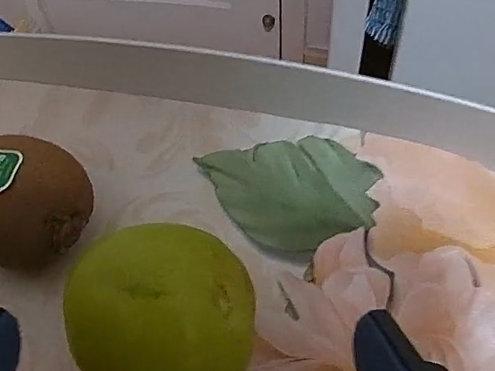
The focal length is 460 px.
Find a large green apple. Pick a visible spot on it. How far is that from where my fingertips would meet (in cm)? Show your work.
Where the fingertips would meet: pixel (186, 318), depth ~ 12.9 cm
Large green apple: pixel (159, 301), depth ~ 10.3 cm
Ahead = object depth - fingertip depth = 10.3 - 12.9 = -2.6 cm
Right of the fingertips ~ -0.7 cm
Down from the fingertips ~ -1.2 cm
Straight-line distance = sqrt(ahead**2 + right**2 + down**2) = sqrt((-2.6)**2 + (-0.7)**2 + (-1.2)**2) = 2.9 cm
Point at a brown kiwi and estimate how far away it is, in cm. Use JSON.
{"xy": [32, 222], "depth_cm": 14.4}
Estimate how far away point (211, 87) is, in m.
0.177
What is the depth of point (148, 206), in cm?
17.4
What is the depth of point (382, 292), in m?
0.141
